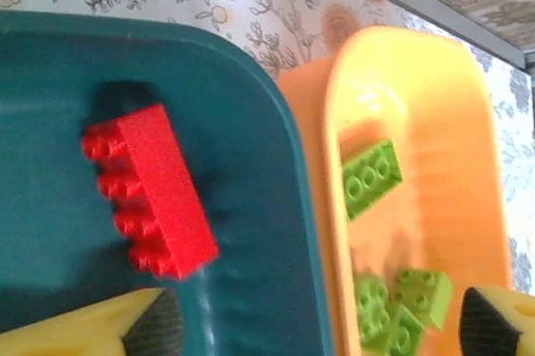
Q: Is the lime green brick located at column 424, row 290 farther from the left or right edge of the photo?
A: left
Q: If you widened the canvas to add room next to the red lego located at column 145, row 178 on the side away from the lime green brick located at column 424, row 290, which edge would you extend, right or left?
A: left
